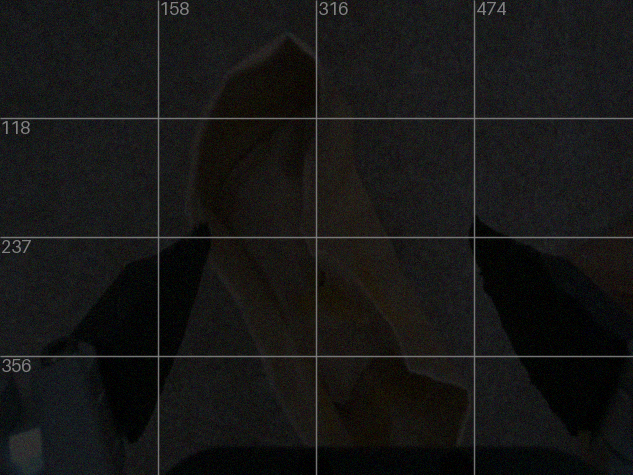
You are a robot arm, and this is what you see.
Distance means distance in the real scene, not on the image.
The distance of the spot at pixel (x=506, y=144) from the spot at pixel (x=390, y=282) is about 140mm.
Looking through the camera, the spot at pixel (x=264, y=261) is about 201mm away.
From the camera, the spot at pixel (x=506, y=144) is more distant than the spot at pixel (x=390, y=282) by 45mm.
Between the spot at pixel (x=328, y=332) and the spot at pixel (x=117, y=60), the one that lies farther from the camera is the spot at pixel (x=328, y=332).
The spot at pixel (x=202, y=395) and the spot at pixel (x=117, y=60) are 152mm apart.
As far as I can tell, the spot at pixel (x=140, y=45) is 176mm from the camera.
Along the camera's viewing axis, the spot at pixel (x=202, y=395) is 198mm out.
